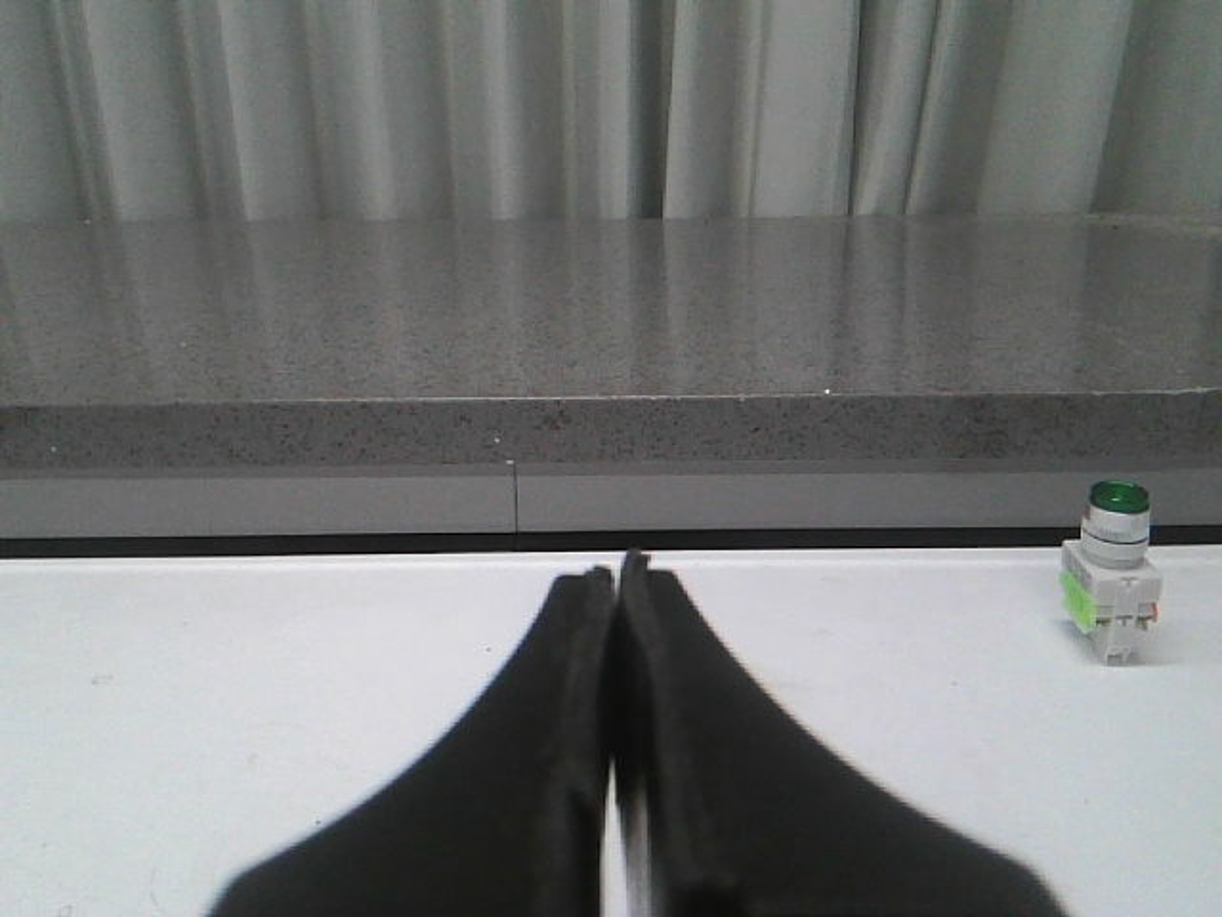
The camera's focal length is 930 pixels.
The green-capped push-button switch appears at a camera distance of 0.42m.
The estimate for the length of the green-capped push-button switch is 0.08m.
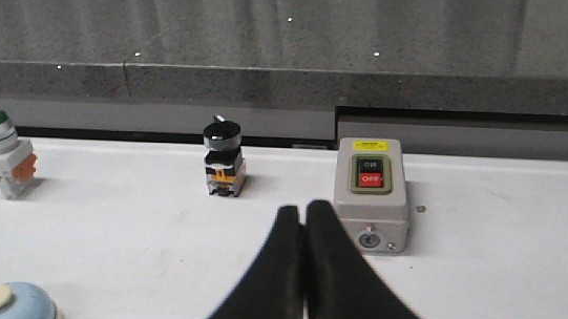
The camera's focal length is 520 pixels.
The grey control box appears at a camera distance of 0.40m.
